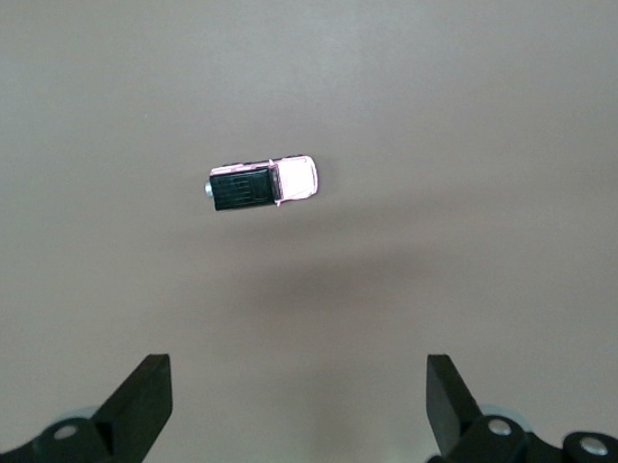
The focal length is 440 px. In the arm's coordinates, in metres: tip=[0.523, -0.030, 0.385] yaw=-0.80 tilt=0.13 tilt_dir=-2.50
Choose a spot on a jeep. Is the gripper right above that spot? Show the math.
Jeep: pixel (263, 181)
Going straight down, the gripper lands at: (324, 181)
Error right in the picture ≈ -0.070 m
Error up in the picture ≈ 0.010 m
Picture right, in the arm's axes = (cos(yaw), sin(yaw)) = (cos(-0.80), sin(-0.80)) = (0.697, -0.717)
Picture up, in the arm's axes = (-sin(yaw), cos(yaw)) = (0.717, 0.697)
Move = error right × picture right + error up × picture up = -0.070 × (0.697, -0.717) + 0.010 × (0.717, 0.697) = (-0.042, 0.057) m
Goal = tip + move = (0.523, -0.030) + (-0.042, 0.057) = (0.481, 0.027) m
Distance to move = √((-0.042)² + 0.057²) = 0.071 m
Lined up (within 0.02 m)? 0.071 ≥ 0.02, so no
